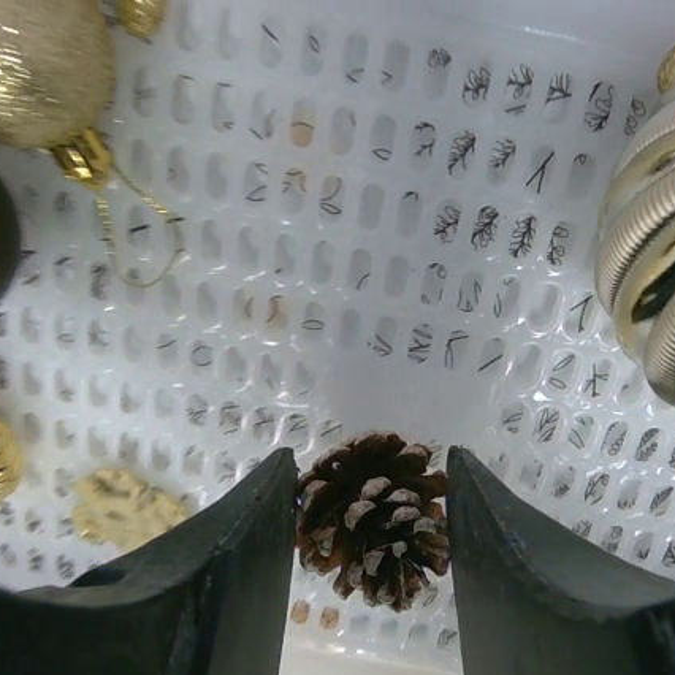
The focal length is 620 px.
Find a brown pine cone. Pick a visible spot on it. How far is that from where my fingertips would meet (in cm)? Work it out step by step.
Where the fingertips would meet: pixel (368, 468), depth ≈ 14.9 cm
Brown pine cone: pixel (371, 514), depth ≈ 14.0 cm
Ahead = object depth − fingertip depth = 14.0 − 14.9 = -0.9 cm
Right of the fingertips ≈ 0.1 cm
Down from the fingertips ≈ 0.9 cm
Straight-line distance = √(ahead² + right² + down²) = √((-0.9)² + 0.1² + 0.9²) = 1.3 cm
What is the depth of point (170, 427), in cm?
17.7
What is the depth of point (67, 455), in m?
0.183
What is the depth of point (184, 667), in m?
0.061
